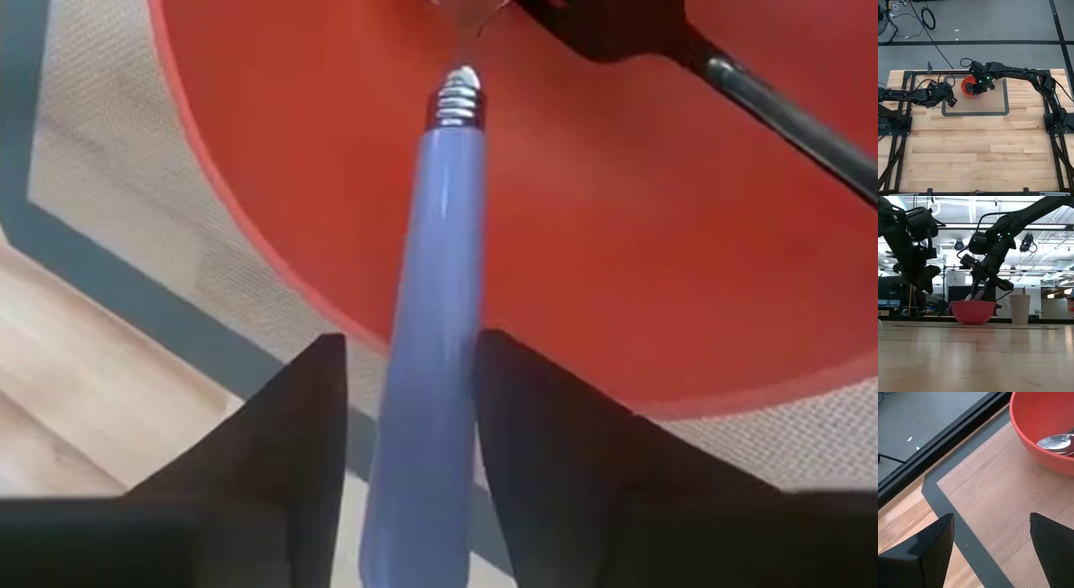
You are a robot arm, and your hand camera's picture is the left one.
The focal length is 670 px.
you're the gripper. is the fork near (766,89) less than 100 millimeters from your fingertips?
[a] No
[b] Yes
b
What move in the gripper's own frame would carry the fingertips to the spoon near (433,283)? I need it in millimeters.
right 3 millimeters, then up 13 millimeters, then forward 1 millimeter
